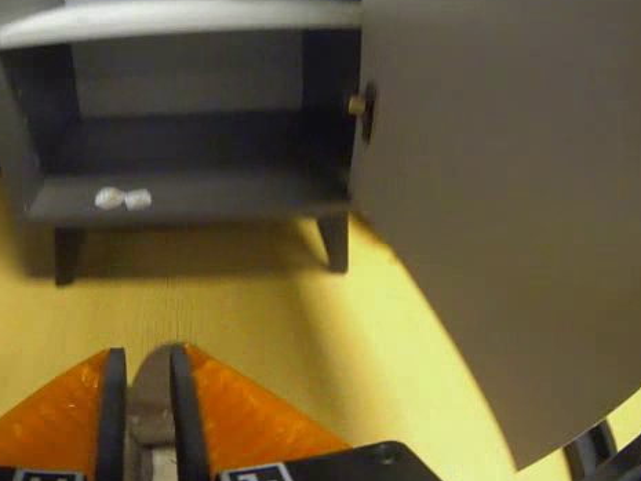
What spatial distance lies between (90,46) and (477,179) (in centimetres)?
57.2

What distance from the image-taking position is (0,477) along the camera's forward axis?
5.8 centimetres

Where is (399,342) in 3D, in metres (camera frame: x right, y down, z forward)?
(0.088, 0.120, 0.458)

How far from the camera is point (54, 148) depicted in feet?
1.506

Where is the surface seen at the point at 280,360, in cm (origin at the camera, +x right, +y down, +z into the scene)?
(-3.0, 13.1, 42.1)

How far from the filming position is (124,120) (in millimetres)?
597

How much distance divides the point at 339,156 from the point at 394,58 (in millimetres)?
172

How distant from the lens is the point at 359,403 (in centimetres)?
38.8

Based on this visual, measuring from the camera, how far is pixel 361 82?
392mm

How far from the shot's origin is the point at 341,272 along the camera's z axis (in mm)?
534

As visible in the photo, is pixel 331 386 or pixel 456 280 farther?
pixel 331 386

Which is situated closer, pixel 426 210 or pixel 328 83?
pixel 426 210

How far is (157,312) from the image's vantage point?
44.9 centimetres

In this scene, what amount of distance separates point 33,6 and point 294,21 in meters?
0.303

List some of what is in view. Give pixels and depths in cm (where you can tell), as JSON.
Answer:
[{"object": "pale grey shoe", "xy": [153, 433]}, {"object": "small white scrap", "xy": [115, 197], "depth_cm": 41.1}]

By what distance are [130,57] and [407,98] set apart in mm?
454

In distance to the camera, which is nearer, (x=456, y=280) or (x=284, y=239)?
(x=456, y=280)

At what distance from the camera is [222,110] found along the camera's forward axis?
654mm
